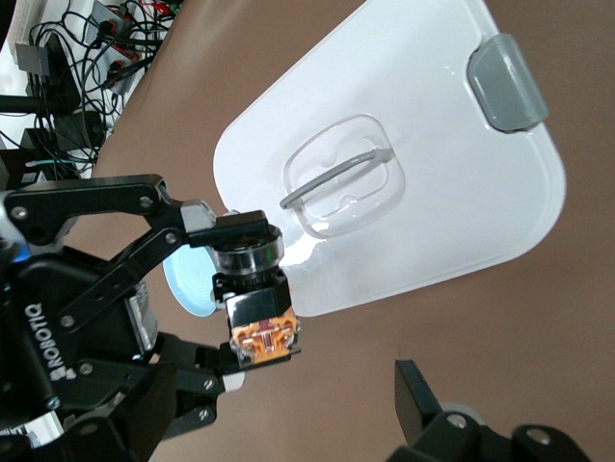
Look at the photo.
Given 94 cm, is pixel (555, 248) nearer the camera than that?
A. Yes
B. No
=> A
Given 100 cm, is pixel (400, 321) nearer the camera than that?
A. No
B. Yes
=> B
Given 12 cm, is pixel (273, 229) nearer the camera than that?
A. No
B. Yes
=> A
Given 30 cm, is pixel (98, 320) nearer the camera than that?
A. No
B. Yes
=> B
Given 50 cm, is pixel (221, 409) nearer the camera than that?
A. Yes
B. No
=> B
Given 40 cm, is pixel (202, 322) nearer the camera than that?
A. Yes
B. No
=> B
